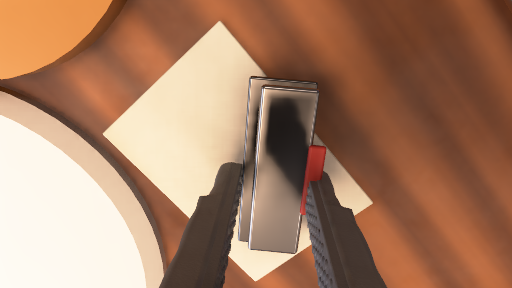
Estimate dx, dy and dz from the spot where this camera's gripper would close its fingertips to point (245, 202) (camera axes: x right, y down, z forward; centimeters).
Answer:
(-1.4, 1.2, 0.1)

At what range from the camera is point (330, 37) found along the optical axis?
0.158 m

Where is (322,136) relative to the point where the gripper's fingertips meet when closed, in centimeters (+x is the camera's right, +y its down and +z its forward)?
(2.7, -2.3, 0.8)

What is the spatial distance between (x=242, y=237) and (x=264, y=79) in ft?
0.281

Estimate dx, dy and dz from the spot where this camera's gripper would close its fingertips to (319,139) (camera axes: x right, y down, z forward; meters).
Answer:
(0.025, -0.021, 0.007)

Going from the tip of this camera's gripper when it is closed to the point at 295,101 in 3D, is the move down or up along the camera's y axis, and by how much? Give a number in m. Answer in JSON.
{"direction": "up", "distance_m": 0.037}

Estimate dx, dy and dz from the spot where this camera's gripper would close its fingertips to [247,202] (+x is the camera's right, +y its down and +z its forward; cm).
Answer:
(-1.3, 1.2, 0.1)

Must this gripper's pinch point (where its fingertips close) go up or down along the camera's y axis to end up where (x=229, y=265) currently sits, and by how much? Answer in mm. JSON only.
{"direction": "down", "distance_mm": 58}

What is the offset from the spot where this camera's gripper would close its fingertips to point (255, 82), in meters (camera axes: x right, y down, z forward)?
(-0.009, -0.047, -0.019)

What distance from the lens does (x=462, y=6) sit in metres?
0.151

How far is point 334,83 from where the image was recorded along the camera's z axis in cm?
16.6

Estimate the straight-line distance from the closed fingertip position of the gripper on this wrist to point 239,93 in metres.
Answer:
0.048

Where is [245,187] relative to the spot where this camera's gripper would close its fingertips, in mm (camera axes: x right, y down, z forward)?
(-14, 3, -1)

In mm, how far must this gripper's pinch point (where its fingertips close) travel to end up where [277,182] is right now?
14

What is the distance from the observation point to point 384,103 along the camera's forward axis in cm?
16.8

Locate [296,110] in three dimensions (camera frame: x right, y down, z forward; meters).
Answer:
(0.018, -0.015, 0.142)

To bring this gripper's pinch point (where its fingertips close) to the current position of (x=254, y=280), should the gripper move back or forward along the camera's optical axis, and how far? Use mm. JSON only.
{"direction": "forward", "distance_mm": 39}

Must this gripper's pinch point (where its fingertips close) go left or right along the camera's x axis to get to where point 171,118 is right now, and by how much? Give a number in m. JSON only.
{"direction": "left", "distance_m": 0.054}
